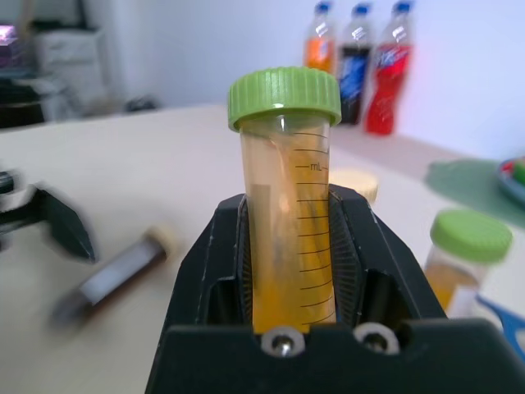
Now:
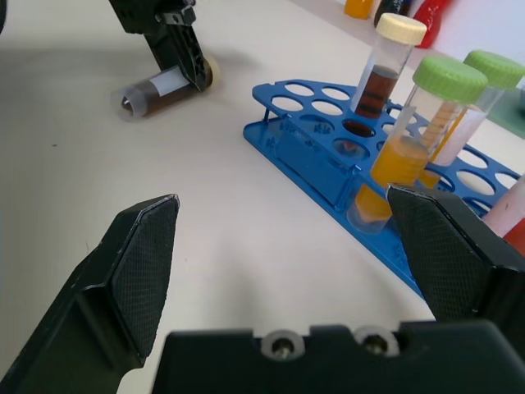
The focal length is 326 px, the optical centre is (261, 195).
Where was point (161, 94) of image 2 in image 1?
[94, 303]
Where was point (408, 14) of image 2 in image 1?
[363, 106]
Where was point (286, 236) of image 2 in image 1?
out of view
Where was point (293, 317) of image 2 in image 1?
out of view
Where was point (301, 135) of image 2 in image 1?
hidden
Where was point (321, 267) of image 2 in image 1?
out of view
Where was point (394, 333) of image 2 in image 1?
on the gripper
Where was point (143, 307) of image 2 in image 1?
on the gripper
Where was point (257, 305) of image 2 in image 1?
out of view
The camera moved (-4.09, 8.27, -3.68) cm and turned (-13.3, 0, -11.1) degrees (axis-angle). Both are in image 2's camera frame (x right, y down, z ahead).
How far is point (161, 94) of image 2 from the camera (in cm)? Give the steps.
In image 1: (94, 303)
Lens distortion: small
Corrected for the turn = (94, 303) rotated by (13.3, 0, 11.1) degrees = (90, 192)
Parallax in y = 192 − 94 = 98 px
Pixels from centre = 192 − 195 = -3 px
Depth = (focal length × move down − pixels from centre × move ahead) ÷ parallax = (326 × 8.27 − (-3) × (-3.68)) ÷ 98 = (2696.02 − 11.04) ÷ 98 = 2684.98 ÷ 98 = 27.4 cm
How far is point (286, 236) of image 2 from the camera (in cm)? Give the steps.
In image 1: out of view, so can't triangulate
Depth ≈ 21.4 cm
